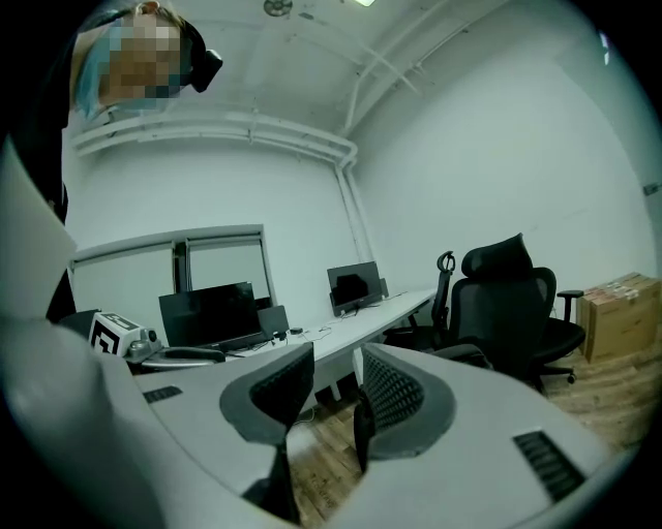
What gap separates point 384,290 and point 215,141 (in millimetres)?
2774

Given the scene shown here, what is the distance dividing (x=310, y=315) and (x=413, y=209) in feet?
5.439

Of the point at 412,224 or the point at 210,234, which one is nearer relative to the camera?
the point at 210,234

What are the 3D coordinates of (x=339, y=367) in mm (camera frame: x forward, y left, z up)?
(1500, -83, -1083)

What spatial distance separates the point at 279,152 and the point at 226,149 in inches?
26.93

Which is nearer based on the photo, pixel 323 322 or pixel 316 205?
pixel 323 322

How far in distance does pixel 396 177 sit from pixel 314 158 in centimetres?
121.1

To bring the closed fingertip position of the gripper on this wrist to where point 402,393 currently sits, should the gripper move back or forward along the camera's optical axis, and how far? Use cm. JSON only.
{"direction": "back", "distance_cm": 4.3}

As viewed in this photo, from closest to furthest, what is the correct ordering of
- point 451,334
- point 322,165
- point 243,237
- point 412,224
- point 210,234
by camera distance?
point 451,334, point 210,234, point 243,237, point 412,224, point 322,165

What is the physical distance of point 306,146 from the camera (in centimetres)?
170.3

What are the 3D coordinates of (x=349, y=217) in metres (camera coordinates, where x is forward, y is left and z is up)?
(2.070, -0.233, 0.669)

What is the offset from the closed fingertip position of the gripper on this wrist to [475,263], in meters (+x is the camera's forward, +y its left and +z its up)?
(0.511, -0.721, 0.065)

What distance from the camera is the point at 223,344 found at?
90.5cm

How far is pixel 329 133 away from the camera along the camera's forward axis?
1635 millimetres

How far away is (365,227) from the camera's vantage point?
6.906 feet

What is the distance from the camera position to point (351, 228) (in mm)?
2048

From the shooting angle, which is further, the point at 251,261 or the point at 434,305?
the point at 251,261

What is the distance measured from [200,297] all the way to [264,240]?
0.791 meters

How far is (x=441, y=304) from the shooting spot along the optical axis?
0.987 metres

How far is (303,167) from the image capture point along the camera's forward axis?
1884 millimetres

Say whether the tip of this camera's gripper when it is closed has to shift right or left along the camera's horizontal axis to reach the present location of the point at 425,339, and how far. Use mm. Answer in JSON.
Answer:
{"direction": "right", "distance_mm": 844}

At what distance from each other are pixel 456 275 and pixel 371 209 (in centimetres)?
137.7

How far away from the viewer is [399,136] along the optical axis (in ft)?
5.306

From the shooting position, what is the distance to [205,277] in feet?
3.967

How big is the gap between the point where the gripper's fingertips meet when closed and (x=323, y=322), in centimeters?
136.9

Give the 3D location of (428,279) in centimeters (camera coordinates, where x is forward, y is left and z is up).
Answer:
(162.5, -111.1, -15.1)

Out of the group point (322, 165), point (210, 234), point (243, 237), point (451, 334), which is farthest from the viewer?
point (322, 165)
